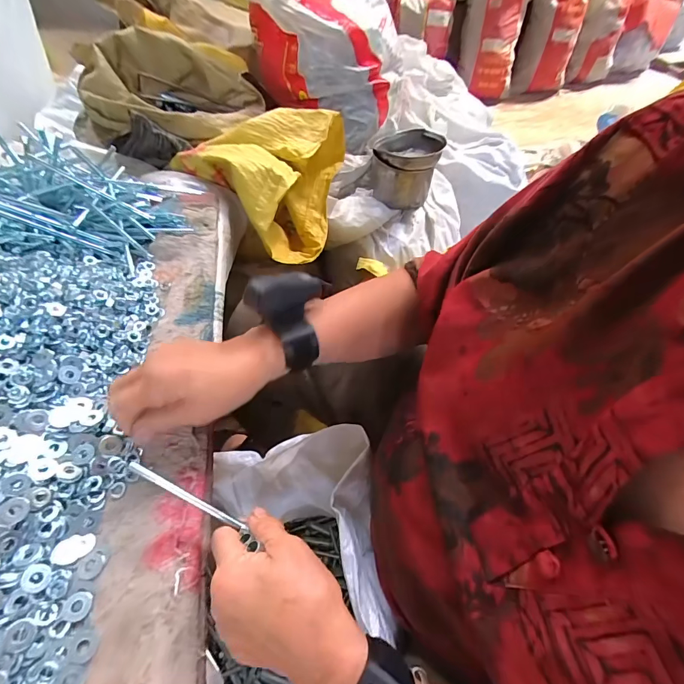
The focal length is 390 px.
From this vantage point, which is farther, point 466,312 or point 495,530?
point 466,312

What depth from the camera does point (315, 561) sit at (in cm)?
27.6

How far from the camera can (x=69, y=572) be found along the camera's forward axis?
29.8cm

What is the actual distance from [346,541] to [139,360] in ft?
0.946

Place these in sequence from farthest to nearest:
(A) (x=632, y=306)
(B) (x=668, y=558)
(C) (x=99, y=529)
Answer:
1. (C) (x=99, y=529)
2. (A) (x=632, y=306)
3. (B) (x=668, y=558)

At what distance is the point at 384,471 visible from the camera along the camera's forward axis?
37.4 centimetres

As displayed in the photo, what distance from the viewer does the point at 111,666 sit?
0.882 ft

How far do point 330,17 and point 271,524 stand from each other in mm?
879

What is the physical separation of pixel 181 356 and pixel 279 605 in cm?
19.3

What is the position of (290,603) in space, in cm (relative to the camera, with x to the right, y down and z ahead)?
(-3.2, 16.4, 24.2)

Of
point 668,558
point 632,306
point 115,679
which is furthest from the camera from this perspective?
point 115,679

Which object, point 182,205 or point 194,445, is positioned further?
point 182,205

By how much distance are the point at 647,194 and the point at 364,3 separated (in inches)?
36.31

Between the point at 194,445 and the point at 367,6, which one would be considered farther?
the point at 367,6

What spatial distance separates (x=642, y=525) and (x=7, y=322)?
0.505 meters

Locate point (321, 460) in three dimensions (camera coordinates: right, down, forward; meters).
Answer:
(-0.024, 0.135, 0.440)

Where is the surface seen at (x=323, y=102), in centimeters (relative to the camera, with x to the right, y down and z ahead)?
(-3.9, -51.6, 82.9)

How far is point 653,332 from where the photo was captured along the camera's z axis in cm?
18.0

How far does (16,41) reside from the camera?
34.03 inches

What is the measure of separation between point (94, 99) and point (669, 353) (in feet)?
2.683

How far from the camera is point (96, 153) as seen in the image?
61.6 centimetres

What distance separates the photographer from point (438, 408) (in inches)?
10.90

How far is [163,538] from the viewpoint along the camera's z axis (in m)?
0.313
